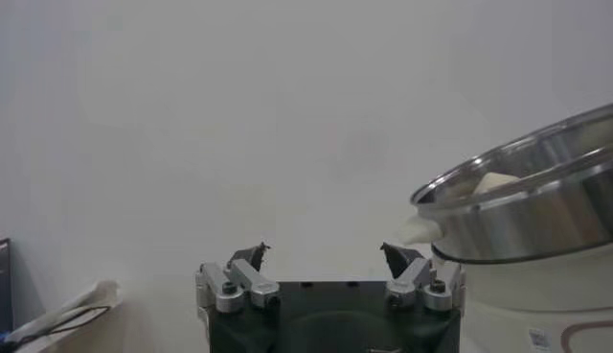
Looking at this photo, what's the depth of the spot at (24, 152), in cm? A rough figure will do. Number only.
71
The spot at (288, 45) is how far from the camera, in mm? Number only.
675
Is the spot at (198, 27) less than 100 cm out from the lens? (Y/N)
Y.
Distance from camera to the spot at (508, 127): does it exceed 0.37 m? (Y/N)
Y.
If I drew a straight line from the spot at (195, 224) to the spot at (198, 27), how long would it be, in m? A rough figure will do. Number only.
0.43
